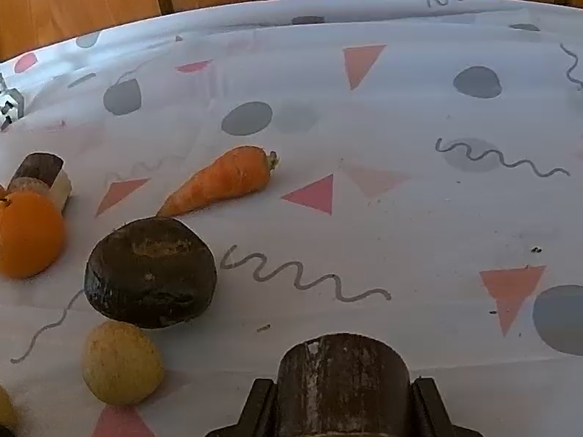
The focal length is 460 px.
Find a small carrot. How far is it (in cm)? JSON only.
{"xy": [239, 170], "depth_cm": 19.3}
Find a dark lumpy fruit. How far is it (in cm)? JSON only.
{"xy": [149, 273], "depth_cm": 13.5}
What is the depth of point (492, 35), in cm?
30.2
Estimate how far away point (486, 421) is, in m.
0.118
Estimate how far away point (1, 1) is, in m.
0.338
